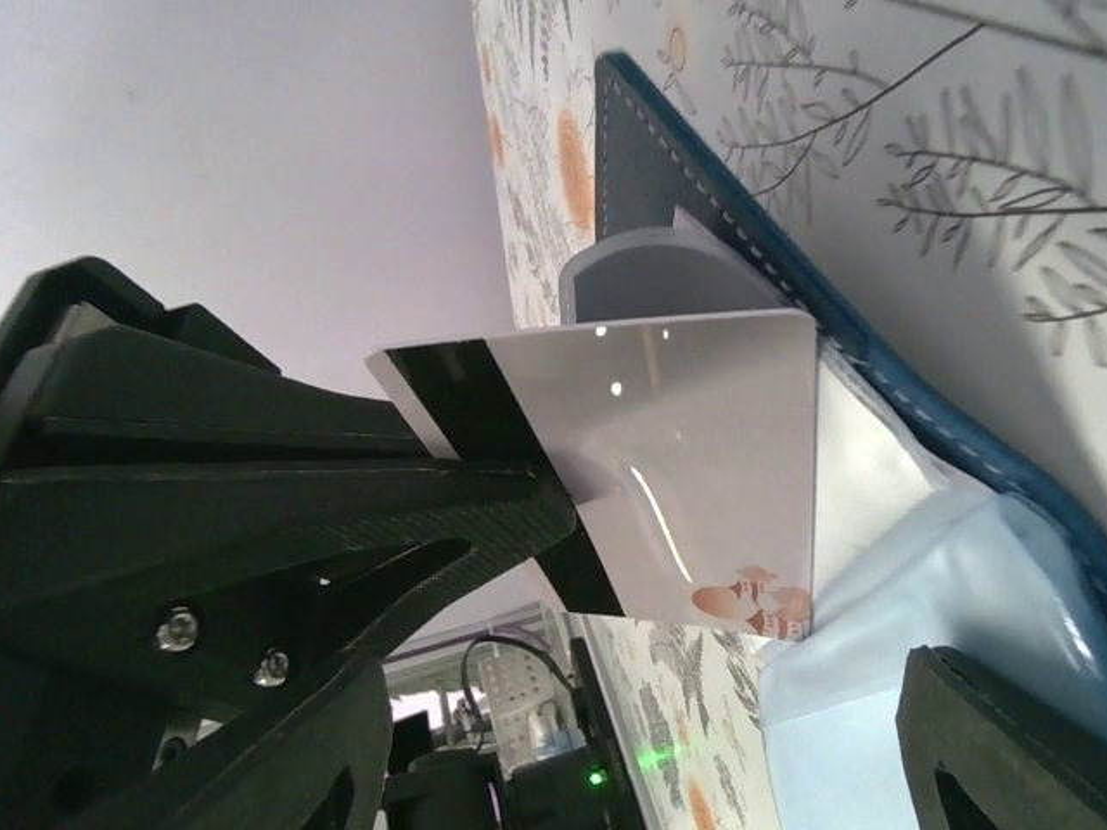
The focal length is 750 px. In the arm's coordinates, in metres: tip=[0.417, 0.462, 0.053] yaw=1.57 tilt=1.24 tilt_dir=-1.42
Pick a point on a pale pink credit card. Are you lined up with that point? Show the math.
Pale pink credit card: pixel (663, 405)
Going straight down, the gripper lands at: (888, 615)
Error right in the picture ≈ -0.019 m
Error up in the picture ≈ 0.030 m
Picture right, in the arm's axes = (cos(yaw), sin(yaw)) = (cos(1.57), sin(1.57)) = (0.001, 1.000)
Picture up, in the arm's axes = (-sin(yaw), cos(yaw)) = (-1.000, 0.001)
Move = error right × picture right + error up × picture up = -0.019 × (0.001, 1.000) + 0.030 × (-1.000, 0.001) = (-0.030, -0.019) m
New position = tip + move = (0.417, 0.462) + (-0.030, -0.019) = (0.387, 0.443) m
Distance to move = √((-0.030)² + (-0.019)²) = 0.036 m
Lined up (within 0.02 m)? 0.036 ≥ 0.02, so no
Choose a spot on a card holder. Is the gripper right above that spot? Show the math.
Card holder: pixel (663, 173)
Going straight down, the gripper lands at: (888, 615)
Error right in the picture ≈ -0.040 m
Error up in the picture ≈ 0.053 m
Picture right, in the arm's axes = (cos(yaw), sin(yaw)) = (cos(1.57), sin(1.57)) = (0.001, 1.000)
Picture up, in the arm's axes = (-sin(yaw), cos(yaw)) = (-1.000, 0.001)
Move = error right × picture right + error up × picture up = -0.040 × (0.001, 1.000) + 0.053 × (-1.000, 0.001) = (-0.053, -0.040) m
New position = tip + move = (0.417, 0.462) + (-0.053, -0.040) = (0.364, 0.422) m
Distance to move = √((-0.053)² + (-0.040)²) = 0.066 m
Lined up (within 0.02 m)? 0.066 ≥ 0.02, so no
